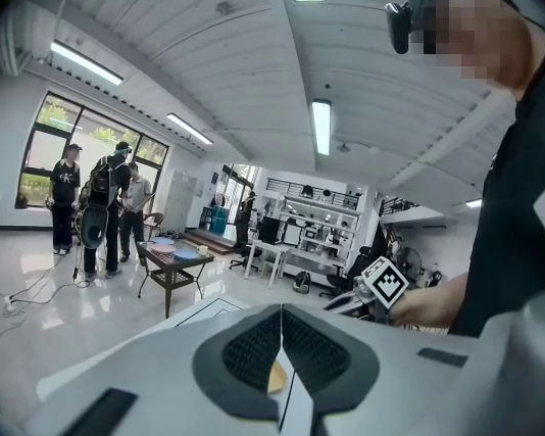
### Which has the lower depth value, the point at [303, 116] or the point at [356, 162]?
the point at [303, 116]

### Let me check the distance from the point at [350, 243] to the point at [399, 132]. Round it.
around 255 cm

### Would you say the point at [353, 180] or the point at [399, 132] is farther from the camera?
the point at [353, 180]

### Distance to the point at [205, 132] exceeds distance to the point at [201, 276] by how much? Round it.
around 75 cm

